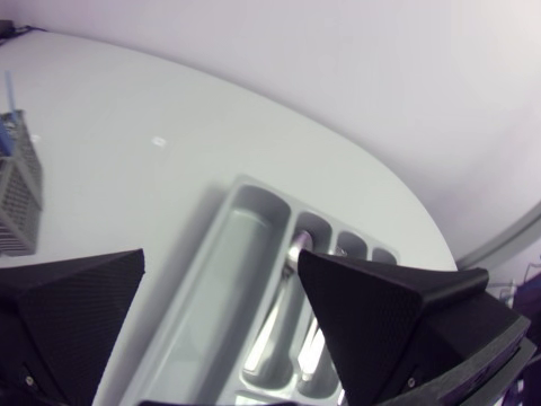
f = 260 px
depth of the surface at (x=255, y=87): 577 millimetres
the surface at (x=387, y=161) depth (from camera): 644 millimetres
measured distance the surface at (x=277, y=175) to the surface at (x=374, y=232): 215 millimetres
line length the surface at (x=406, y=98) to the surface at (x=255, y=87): 365 millimetres
